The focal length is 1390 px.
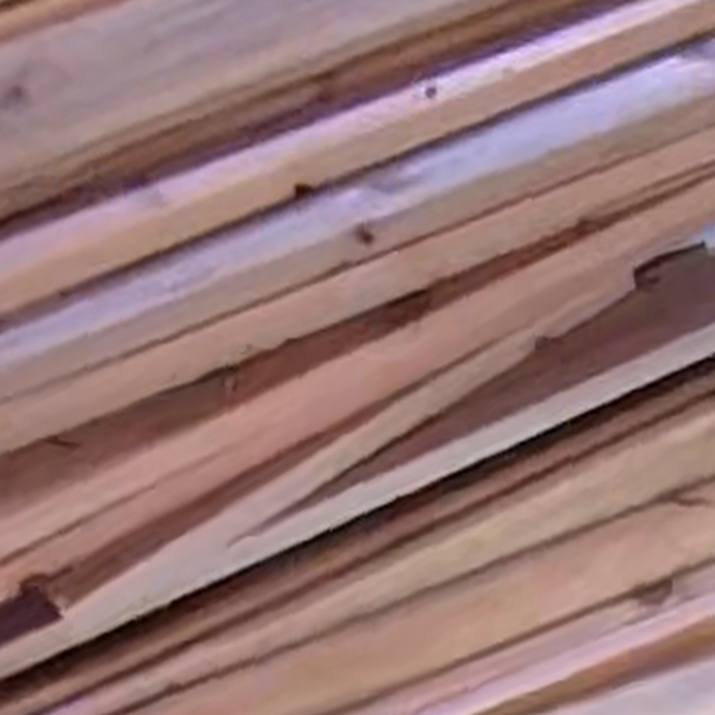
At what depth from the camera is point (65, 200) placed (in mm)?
675

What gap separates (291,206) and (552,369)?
0.532ft

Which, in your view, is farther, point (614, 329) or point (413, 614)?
point (614, 329)

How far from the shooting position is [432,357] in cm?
68.5

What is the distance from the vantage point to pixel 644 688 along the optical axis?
0.617 m

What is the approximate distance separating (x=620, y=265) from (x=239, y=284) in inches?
8.19

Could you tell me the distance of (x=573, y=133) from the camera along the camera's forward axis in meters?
0.669

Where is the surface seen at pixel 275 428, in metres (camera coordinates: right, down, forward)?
(-0.039, 0.034, 0.663)

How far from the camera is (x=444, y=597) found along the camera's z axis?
2.153ft

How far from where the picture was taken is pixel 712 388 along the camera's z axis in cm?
69.6

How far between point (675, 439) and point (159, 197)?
10.87 inches

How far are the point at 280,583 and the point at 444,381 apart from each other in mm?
129

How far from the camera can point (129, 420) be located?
63.8 centimetres

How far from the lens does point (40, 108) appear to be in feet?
2.263

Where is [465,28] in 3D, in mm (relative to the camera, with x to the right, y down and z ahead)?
(56, -170, 727)

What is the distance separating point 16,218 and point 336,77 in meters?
0.176

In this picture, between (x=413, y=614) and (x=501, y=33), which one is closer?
(x=413, y=614)

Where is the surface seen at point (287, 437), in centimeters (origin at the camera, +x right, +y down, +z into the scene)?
(-3.3, 3.9, 66.7)

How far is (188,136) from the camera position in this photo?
27.12 inches

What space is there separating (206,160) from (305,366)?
0.367ft

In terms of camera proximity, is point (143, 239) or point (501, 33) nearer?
point (143, 239)
